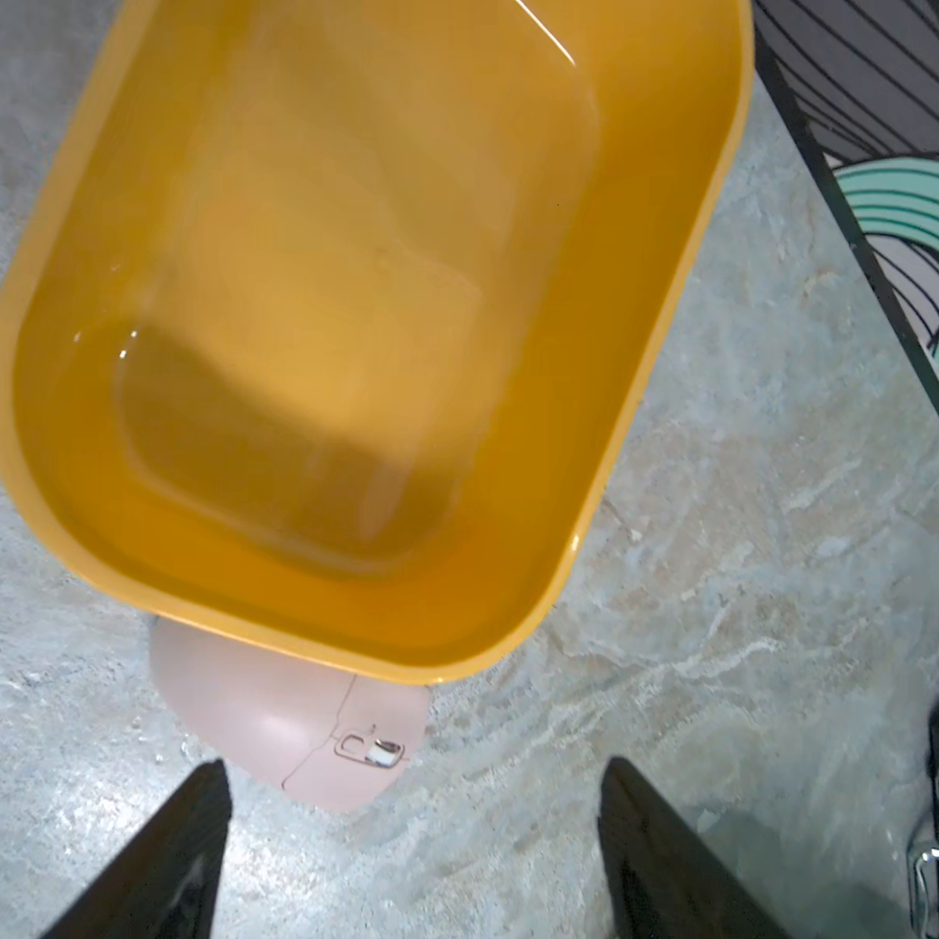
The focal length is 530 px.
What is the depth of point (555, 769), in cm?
26.7
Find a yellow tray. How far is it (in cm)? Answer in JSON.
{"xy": [337, 298], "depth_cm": 19.4}
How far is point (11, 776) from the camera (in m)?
0.17
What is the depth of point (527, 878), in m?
0.27
